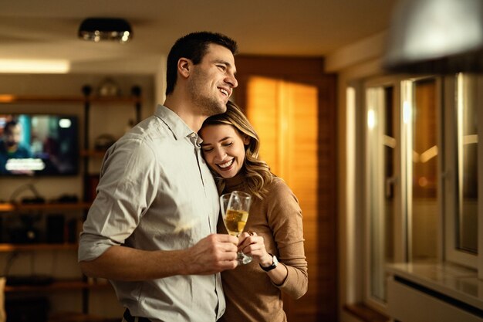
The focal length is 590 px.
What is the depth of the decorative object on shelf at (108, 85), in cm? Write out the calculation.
Endpoints: (97, 91), (120, 91)
Actual size ≈ 24.3 cm
Size in pixels = 120 − 97 = 23 px
Distance = focal length × actual size ÷ size in pixels = 590 × 24.3 ÷ 23 = 623.3 cm
